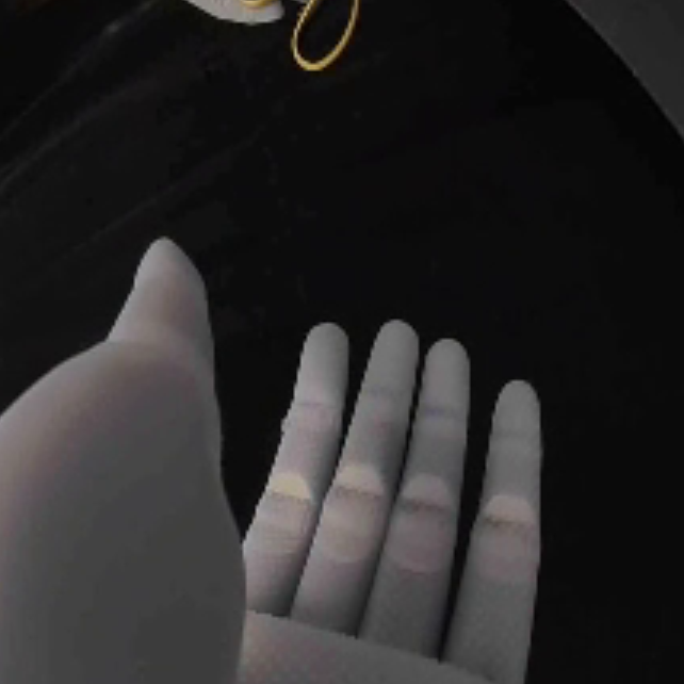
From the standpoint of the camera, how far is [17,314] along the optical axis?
0.811 meters

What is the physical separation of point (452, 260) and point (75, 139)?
3.283 ft

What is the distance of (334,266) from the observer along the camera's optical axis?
0.715 meters

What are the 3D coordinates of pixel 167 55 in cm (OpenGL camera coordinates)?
(-41.8, 63.1, -101.6)

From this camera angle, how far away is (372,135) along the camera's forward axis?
796 millimetres

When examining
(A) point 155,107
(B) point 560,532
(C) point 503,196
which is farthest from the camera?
(A) point 155,107

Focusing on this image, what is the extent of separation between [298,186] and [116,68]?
29.36 inches

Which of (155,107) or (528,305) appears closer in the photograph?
(528,305)

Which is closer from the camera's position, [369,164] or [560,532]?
[560,532]

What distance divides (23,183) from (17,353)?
1.629 ft

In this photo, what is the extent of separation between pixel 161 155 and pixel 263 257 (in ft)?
1.213

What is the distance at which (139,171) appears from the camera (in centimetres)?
88.5

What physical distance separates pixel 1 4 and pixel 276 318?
1.125 meters

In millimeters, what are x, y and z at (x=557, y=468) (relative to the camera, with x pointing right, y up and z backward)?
(298, -124, -564)

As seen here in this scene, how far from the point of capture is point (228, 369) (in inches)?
26.62

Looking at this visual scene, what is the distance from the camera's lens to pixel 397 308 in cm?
67.2

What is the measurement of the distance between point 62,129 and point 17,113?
0.887 feet

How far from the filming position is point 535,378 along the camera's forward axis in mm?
609

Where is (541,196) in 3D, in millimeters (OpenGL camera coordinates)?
(337, 190, -702)

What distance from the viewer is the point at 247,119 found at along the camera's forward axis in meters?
0.866

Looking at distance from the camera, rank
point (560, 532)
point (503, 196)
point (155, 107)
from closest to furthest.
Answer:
1. point (560, 532)
2. point (503, 196)
3. point (155, 107)

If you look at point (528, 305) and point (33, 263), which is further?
point (33, 263)

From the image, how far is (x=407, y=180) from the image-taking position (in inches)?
29.54
